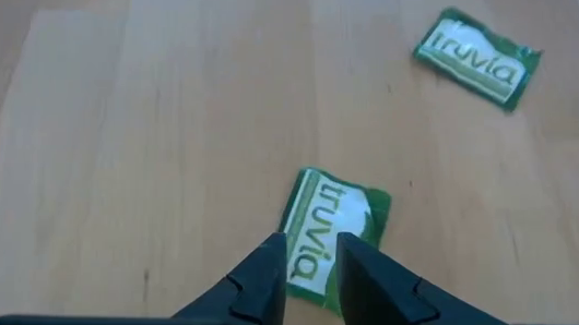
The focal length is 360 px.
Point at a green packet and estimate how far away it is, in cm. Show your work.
Location: (489, 63)
Opposite edges: (430, 30), (527, 83)
Span in pixels = sqrt((527 - 430)^2 + (83 - 30)^2) = 111 px
Physical span ≈ 5.2 cm
Depth = focal length * physical span / span in pixels = 360 * 5.2 / 111 = 16.9 cm
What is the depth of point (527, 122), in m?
0.158
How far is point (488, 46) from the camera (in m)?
0.173
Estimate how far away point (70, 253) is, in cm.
13.2
